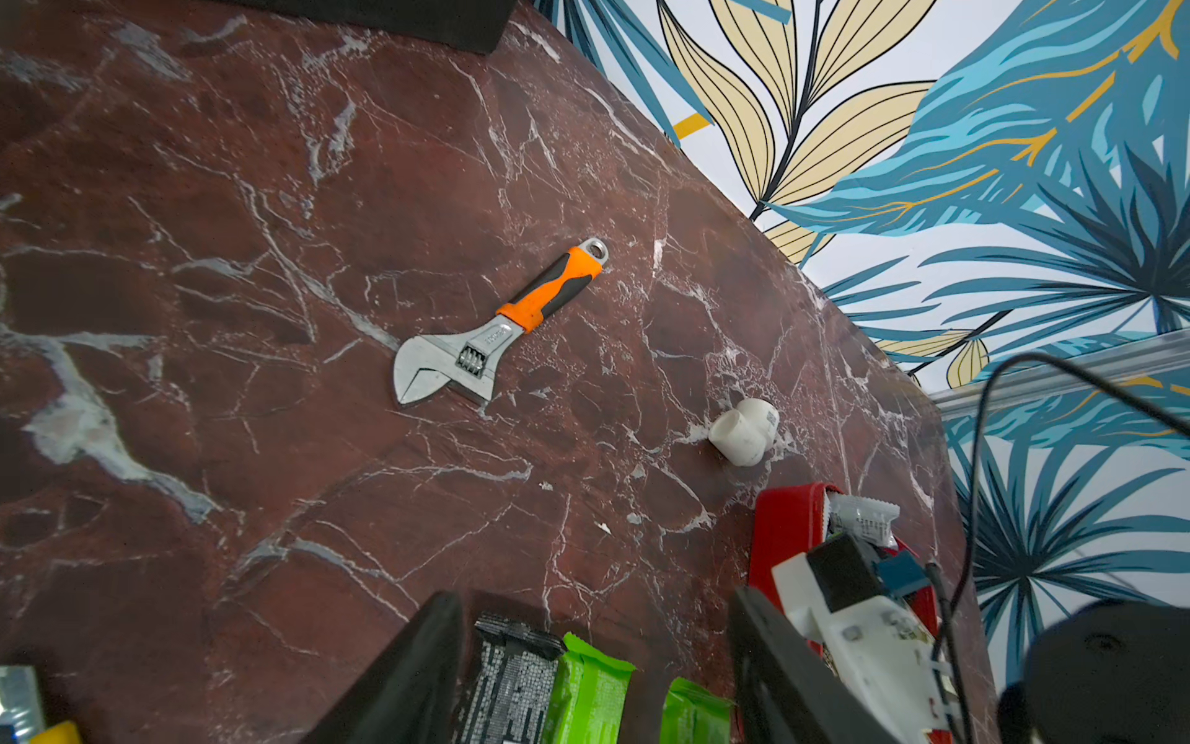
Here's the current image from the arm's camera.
the white pipe fitting at (744, 431) real width	2 inches
more remote of the orange-handled wrench at (490, 335) and the white pipe fitting at (744, 431)	the white pipe fitting
direct distance the white pipe fitting at (744, 431)–the orange-handled wrench at (490, 335)	8 inches
